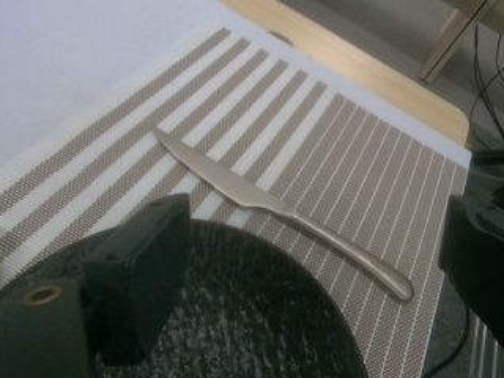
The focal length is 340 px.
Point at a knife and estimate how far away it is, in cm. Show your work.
Pixel: (282, 208)
Edges: (161, 144), (413, 294)
Size in pixels = sqrt((413 - 161)^2 + (294 - 144)^2) = 293 px
True size: about 21.8 cm
Distance = focal length * true size / size in pixels = 340 * 21.8 / 293 = 25.3 cm
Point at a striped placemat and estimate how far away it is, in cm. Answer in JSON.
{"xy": [329, 118], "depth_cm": 32.6}
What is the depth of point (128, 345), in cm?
6.1
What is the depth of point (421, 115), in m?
0.39
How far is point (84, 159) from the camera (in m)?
0.24
